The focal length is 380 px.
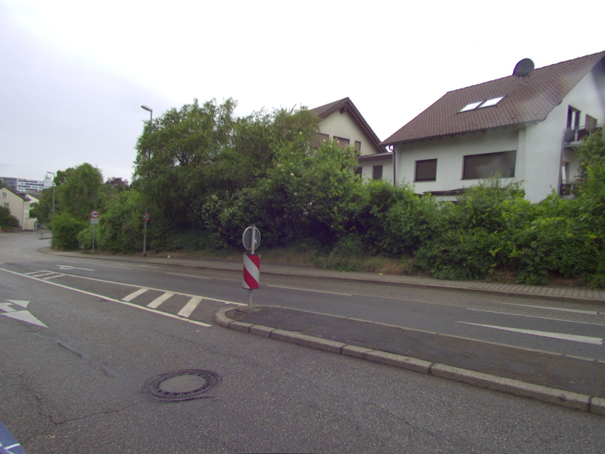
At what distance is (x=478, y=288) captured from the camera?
37.8 ft

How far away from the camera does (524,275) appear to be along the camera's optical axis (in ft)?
39.6

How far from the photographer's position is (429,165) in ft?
80.9

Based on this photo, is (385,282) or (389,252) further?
(389,252)

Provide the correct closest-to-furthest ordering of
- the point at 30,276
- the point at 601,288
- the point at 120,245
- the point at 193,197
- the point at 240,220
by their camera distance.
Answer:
the point at 601,288
the point at 30,276
the point at 240,220
the point at 193,197
the point at 120,245

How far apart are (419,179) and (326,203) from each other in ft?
36.2

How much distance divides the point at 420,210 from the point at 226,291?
7941 mm

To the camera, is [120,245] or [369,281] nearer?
[369,281]

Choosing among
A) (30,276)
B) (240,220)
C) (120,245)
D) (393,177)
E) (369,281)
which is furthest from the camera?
(120,245)

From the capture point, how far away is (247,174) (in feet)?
68.1

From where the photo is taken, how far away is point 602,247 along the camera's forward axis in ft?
36.5

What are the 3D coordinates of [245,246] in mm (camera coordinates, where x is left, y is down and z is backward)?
(3018, 982, -19766)

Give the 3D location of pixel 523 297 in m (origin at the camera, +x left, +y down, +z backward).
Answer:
(-5.86, 1.81, -10.42)

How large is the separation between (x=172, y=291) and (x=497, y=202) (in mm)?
10844

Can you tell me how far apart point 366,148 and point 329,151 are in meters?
16.6

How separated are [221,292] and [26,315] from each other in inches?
183

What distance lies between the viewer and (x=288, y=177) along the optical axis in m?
17.5

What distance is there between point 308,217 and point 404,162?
10.9 meters

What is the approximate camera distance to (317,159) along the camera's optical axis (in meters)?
19.3

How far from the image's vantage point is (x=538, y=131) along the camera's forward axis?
20264mm

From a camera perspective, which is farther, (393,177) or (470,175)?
(393,177)

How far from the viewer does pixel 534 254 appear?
11847 millimetres

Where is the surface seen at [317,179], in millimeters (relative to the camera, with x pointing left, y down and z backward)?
(-638, -2013, -16390)
